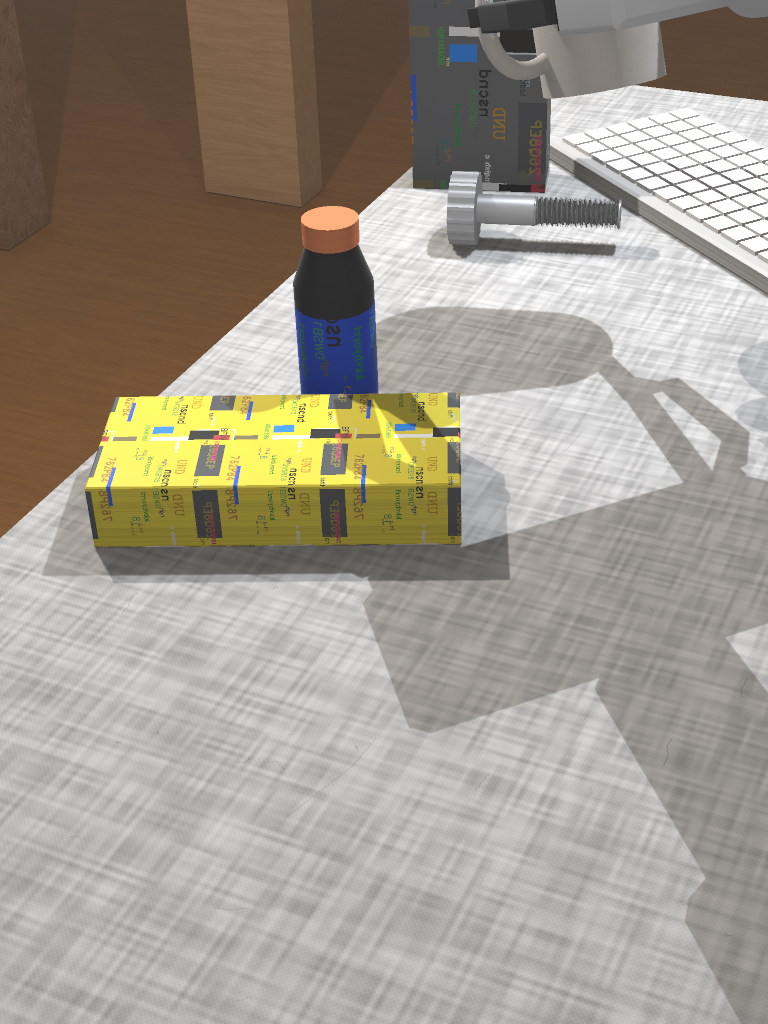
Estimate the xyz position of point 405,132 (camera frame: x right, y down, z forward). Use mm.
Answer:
(41, -721, 3035)

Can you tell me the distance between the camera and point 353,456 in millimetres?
790

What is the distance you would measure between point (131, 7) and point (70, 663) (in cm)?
329.0

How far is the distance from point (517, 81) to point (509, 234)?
10.7 centimetres

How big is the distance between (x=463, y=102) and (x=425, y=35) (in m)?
0.053

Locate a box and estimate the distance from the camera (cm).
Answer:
[278, 471], 78.1 cm

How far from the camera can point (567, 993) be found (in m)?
0.564

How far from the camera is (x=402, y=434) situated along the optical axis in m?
0.806

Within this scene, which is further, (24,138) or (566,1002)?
(24,138)

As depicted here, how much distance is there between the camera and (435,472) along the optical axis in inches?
30.55

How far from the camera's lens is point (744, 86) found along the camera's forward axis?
317.4cm

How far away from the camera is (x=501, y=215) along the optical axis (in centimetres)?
104.7

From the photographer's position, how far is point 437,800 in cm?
64.5

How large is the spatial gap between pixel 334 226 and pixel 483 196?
0.257 m

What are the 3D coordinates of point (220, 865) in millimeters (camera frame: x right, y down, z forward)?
(-63, 137, 620)

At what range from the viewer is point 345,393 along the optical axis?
0.862m

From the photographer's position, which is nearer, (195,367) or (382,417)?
(382,417)

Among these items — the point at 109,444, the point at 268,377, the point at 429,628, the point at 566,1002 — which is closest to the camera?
the point at 566,1002
